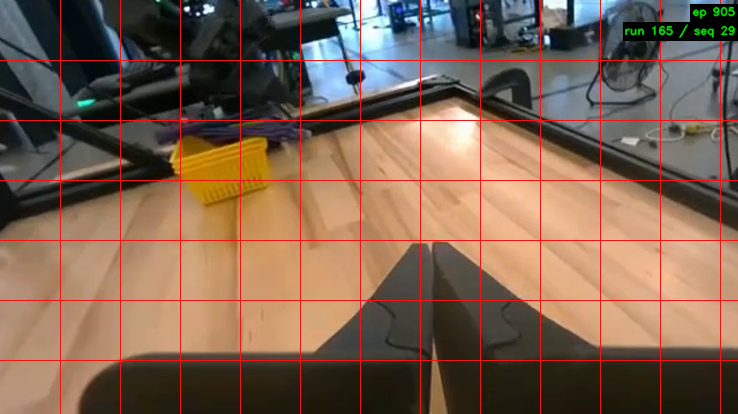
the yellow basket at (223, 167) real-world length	11.1 centimetres.
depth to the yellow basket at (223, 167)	53.6 centimetres.
